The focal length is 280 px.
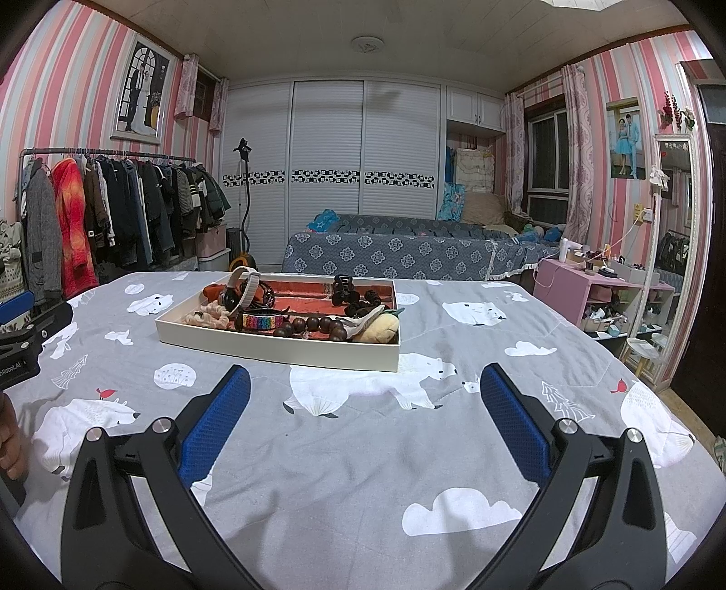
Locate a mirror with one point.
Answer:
(676, 253)

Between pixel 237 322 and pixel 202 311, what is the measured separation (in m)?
0.067

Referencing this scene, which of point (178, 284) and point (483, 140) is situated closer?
point (178, 284)

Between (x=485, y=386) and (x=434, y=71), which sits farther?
(x=434, y=71)

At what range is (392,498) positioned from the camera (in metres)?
0.146

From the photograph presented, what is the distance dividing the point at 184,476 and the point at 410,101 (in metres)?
3.932

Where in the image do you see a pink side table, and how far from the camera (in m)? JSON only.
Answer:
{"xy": [595, 291], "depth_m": 1.318}

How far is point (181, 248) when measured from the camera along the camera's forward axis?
217.7cm

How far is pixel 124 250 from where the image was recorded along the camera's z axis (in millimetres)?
1340

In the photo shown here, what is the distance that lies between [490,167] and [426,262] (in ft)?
8.931

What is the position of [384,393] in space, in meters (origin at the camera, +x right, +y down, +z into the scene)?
(0.021, 0.102, 0.261)

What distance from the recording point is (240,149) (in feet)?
8.760

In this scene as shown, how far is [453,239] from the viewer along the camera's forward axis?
1.636 meters

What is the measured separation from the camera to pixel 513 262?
1.661 m

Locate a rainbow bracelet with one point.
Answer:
(262,322)

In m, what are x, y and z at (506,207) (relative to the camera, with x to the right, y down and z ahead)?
(1.910, -1.090, 3.281)

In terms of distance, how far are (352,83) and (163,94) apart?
232.5 centimetres

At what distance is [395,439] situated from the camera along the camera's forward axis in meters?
0.201

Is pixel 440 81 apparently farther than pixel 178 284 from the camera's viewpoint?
Yes

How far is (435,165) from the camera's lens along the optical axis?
331.6cm
